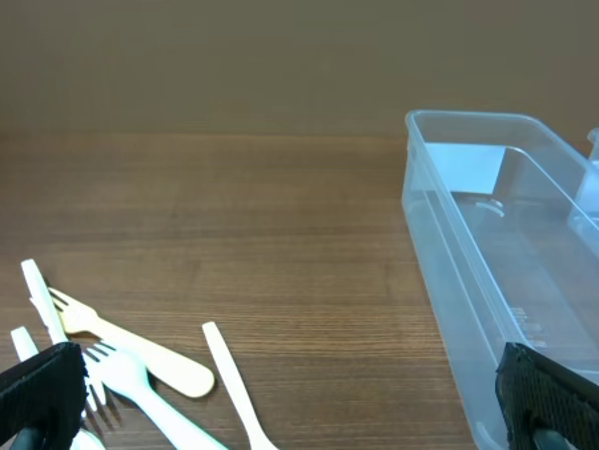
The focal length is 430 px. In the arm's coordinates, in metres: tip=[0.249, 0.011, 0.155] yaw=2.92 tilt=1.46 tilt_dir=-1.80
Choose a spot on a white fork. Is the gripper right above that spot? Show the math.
White fork: pixel (123, 372)
Going straight down, the gripper lands: below the picture
Offset right in the picture ≈ -0.101 m
Offset up in the picture ≈ 0.107 m
Picture right, in the arm's axes = (cos(yaw), sin(yaw)) = (cos(2.92), sin(2.92)) = (-0.976, 0.220)
Picture up, in the arm's axes = (-sin(yaw), cos(yaw)) = (-0.220, -0.976)
Move = offset right · picture right + offset up · picture up = -0.101 · (-0.976, 0.220) + 0.107 · (-0.220, -0.976) = (0.075, -0.127) m
Target = tip + move = (0.249, 0.011) + (0.075, -0.127) = (0.324, -0.116) m
Distance to move = √(0.075² + (-0.127)²) = 0.147 m
Lined up (within 0.02 m)? 0.147 ≥ 0.02, so no
